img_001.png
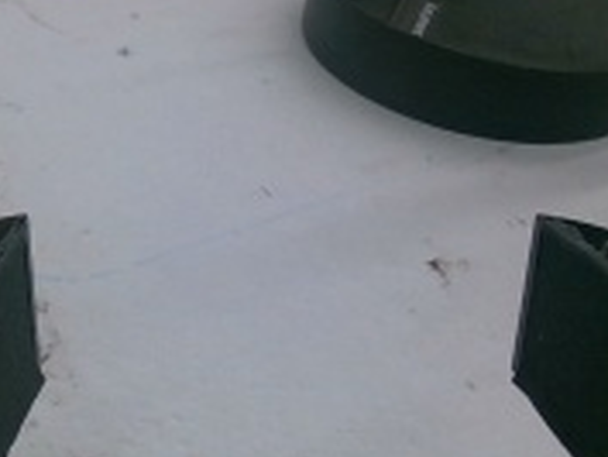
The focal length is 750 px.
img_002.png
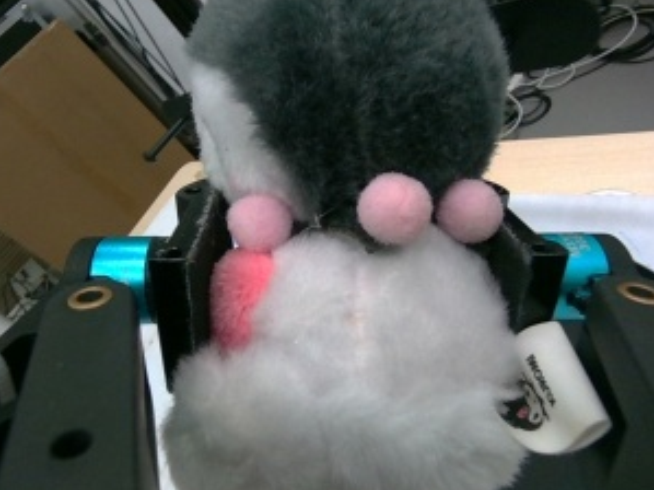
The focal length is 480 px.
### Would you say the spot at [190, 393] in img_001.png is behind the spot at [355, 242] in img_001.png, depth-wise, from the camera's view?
No

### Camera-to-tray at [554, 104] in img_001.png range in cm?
28.2

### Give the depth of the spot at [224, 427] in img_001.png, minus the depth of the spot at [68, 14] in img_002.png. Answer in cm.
-149.4

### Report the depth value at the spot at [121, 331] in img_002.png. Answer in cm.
6.5

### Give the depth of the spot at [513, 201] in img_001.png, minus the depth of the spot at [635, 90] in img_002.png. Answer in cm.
-95.2

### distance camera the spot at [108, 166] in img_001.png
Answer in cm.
24.0

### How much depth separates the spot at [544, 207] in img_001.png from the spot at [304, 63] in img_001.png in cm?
5.4

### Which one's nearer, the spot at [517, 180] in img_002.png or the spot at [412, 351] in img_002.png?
spot at [412, 351] in img_002.png

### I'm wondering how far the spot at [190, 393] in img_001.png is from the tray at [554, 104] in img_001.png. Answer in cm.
17.8

